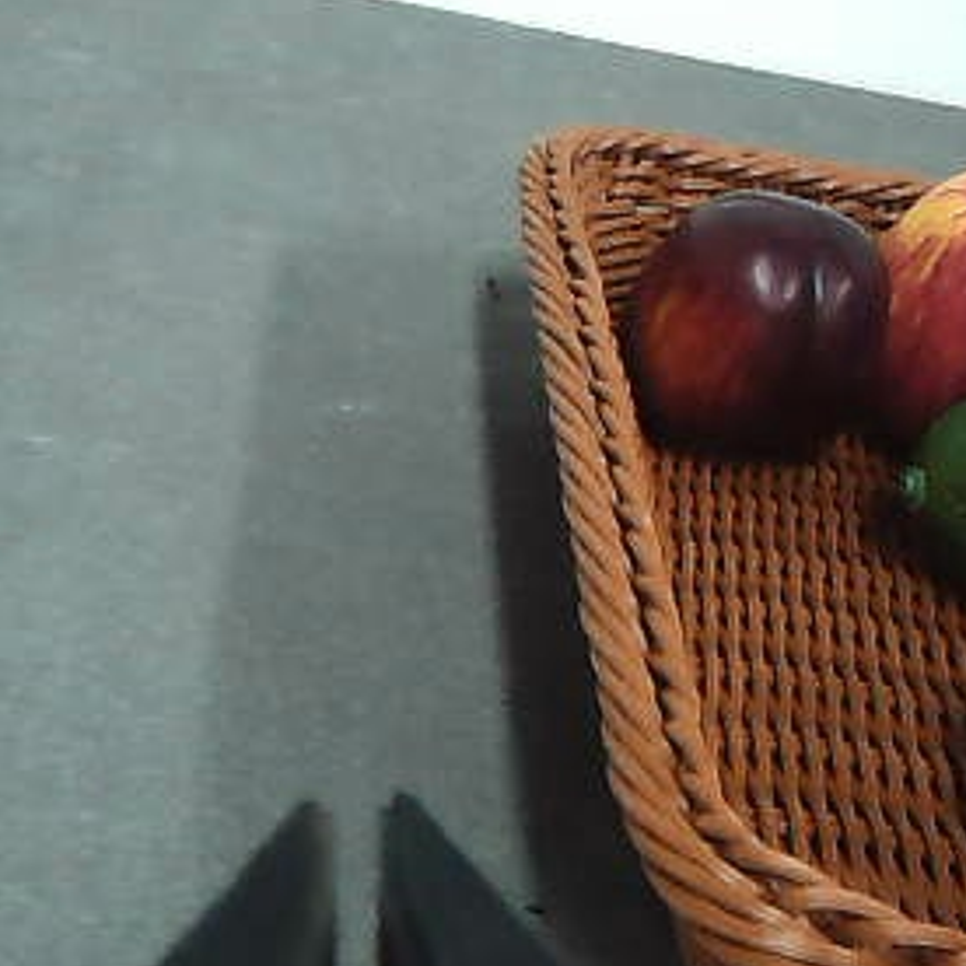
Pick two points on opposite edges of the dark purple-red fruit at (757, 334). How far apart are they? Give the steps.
Real size ≈ 6.2 cm
Opposite edges: (757, 194), (757, 449)
Apparent size = 449 - 194 = 255 px
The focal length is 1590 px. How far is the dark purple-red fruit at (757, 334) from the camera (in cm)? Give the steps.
Depth = focal length * real size / apparent size = 1590 * 6.2 / 255 = 38.7 cm
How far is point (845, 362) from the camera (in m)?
0.379
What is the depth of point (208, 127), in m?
0.537
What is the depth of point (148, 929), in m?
0.253
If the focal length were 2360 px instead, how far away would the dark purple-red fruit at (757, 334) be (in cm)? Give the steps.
Depth = focal length * real size / apparent size = 2360 * 6.2 / 255 = 57.4 cm
